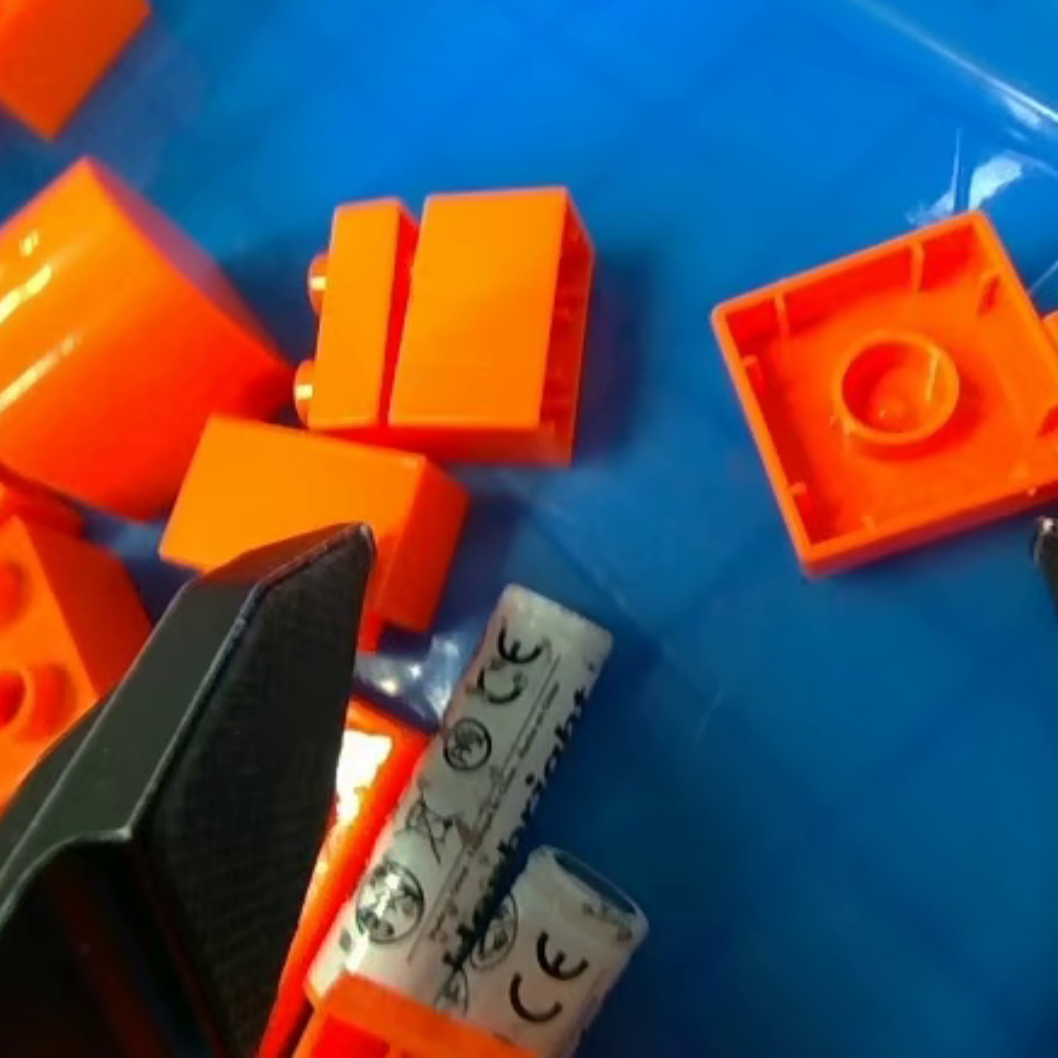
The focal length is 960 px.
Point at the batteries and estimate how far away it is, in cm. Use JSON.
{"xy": [475, 826], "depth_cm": 10.2}
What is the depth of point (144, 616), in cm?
12.6
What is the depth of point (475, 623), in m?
0.12
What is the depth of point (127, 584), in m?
0.13
